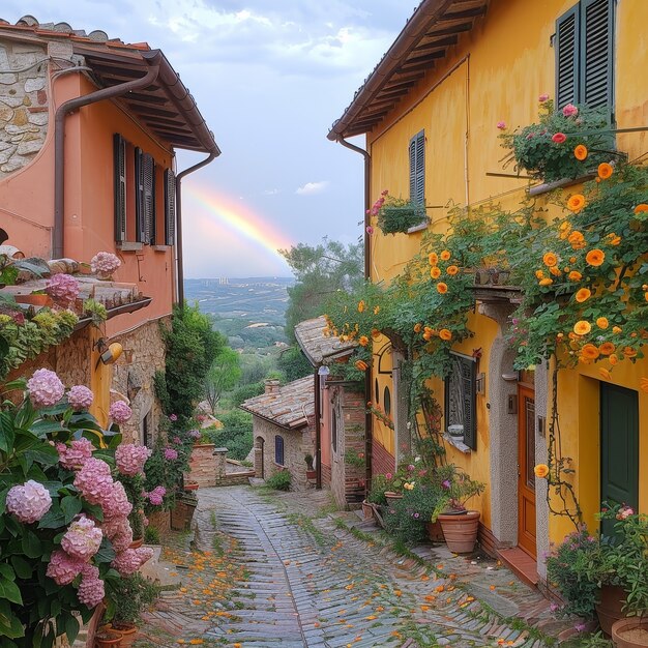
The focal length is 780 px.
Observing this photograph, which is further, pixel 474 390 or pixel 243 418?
pixel 243 418

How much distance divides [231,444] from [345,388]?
26407 mm

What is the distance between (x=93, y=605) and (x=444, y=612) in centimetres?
495

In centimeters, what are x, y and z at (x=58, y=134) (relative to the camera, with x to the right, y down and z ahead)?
(-281, -201, 830)

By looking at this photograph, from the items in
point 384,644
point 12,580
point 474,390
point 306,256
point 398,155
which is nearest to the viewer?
point 12,580

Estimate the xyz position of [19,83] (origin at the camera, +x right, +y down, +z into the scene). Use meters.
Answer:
(-3.32, -2.62, 8.52)

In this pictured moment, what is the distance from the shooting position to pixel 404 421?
1316 centimetres

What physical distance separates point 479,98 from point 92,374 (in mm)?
5568

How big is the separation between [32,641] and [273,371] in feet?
206

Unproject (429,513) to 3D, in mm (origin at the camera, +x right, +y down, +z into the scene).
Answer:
(1300, 2350, 9695)

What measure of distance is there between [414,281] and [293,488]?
14.9 metres

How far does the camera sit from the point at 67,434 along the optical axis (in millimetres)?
3688

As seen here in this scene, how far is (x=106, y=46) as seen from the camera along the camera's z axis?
835cm

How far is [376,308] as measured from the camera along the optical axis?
36.1 feet

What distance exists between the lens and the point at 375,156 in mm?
15812

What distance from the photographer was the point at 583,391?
636 centimetres

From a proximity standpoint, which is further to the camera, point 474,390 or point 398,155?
point 398,155

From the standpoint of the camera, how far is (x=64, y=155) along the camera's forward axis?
837 centimetres

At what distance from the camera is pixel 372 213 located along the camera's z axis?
469 inches

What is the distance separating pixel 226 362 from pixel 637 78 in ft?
190

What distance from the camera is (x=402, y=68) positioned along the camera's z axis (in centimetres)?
1122

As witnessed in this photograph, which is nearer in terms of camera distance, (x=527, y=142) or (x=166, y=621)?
(x=527, y=142)

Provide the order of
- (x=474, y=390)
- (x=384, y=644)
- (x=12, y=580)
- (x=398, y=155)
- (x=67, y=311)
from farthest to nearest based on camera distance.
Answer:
(x=398, y=155) → (x=474, y=390) → (x=384, y=644) → (x=67, y=311) → (x=12, y=580)
